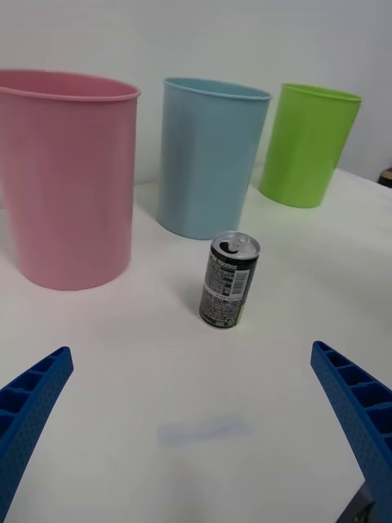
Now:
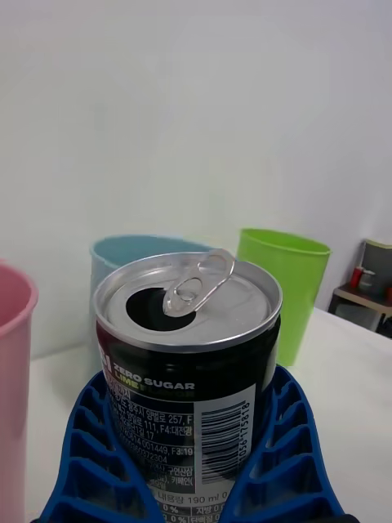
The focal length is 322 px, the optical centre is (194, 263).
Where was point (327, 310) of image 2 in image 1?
hidden
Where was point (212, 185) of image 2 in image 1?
[261, 42]
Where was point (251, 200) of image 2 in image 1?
[299, 60]
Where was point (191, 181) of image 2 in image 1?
[241, 37]
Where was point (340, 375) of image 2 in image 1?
[358, 215]
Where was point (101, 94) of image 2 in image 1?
out of view
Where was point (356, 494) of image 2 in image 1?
[344, 267]
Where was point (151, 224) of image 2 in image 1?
[204, 79]
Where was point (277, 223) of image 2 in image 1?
[324, 88]
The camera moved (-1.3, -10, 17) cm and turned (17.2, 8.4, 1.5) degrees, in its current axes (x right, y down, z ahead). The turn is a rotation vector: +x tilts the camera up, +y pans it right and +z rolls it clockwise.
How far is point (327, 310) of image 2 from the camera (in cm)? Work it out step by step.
Same point in image 1: hidden, so can't triangulate
Estimated depth ≈ 150.2 cm
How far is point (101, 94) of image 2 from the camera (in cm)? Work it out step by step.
Same point in image 1: out of view, so can't triangulate
Estimated depth ≈ 44.7 cm
